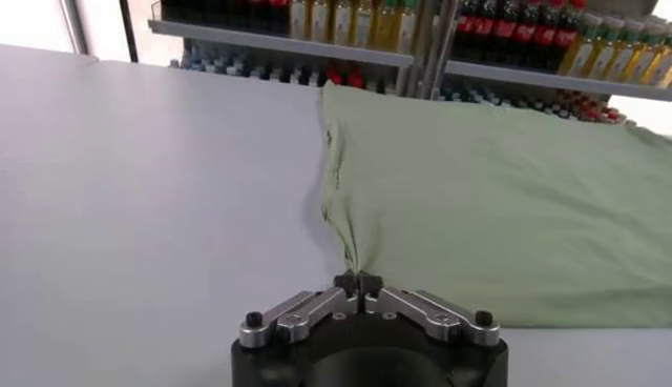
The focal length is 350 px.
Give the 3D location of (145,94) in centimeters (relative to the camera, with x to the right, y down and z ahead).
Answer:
(-24.0, -13.2, 43.3)

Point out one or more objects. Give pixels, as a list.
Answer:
- fabric (494, 189)

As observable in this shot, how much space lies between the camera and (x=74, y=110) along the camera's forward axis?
0.381m

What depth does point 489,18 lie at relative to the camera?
3.000 feet

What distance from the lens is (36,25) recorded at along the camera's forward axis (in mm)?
1714

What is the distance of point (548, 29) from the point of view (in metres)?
0.915

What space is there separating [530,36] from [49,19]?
2.123m

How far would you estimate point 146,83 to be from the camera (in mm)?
457

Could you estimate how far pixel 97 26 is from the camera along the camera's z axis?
1718 mm

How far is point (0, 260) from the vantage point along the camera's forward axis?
0.222m

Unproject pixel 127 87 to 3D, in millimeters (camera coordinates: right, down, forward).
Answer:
(-267, -142, 439)

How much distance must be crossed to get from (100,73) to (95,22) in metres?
1.676

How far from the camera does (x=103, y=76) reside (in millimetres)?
457
